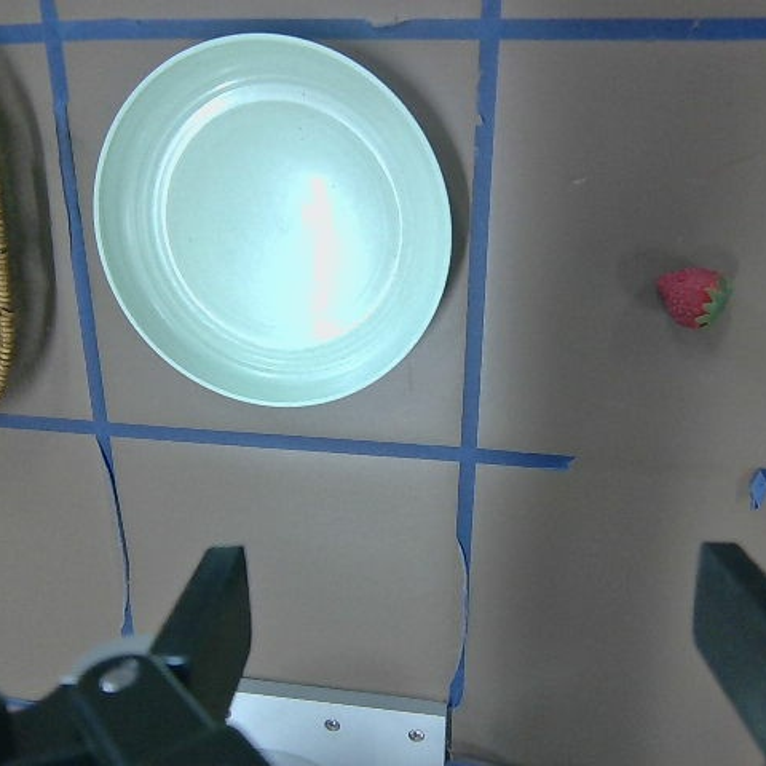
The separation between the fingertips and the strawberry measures 0.265 m.
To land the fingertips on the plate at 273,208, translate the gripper 0.096 m left, 0.079 m up and 0.271 m forward.
